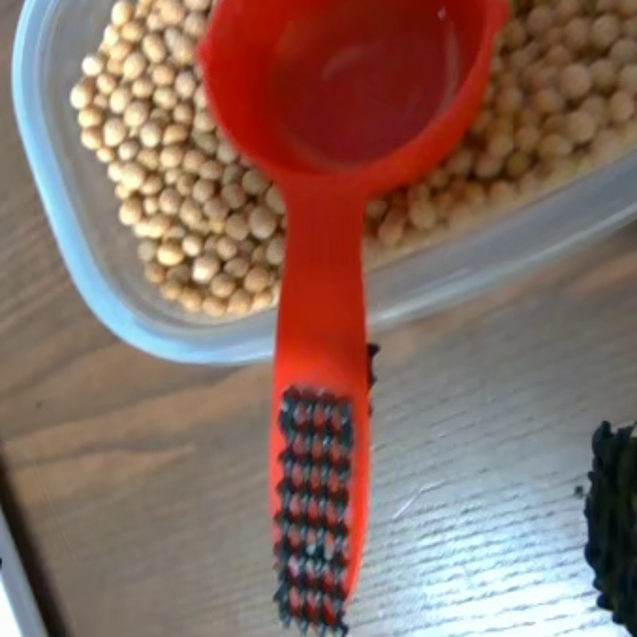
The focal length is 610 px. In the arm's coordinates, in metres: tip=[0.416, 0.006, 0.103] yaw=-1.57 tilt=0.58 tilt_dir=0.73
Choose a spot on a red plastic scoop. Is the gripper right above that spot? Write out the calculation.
Red plastic scoop: at (344, 55)
Going straight down, the gripper lands at: (327, 468)
Gap right in the image ≈ -0.005 m (measured parallel to the ground, though from here the point appears right of the landing spot)
Gap up in the image ≈ 0.094 m
Image right, in the arm's axes = (cos(yaw), sin(yaw)) = (cos(-1.57), sin(-1.57)) = (0.001, -1.000)
Image up, in the arm's axes = (-sin(yaw), cos(yaw)) = (1.000, 0.001)
Move = gap right × image right + gap up × image up = -0.005 × (0.001, -1.000) + 0.094 × (1.000, 0.001) = (0.094, 0.005) m
Target = tip + move = (0.416, 0.006) + (0.094, 0.005) = (0.510, 0.011) m
Distance to move = √(0.094² + 0.005²) = 0.094 m
Lined up (within 0.02 m)? 0.094 ≥ 0.02, so no
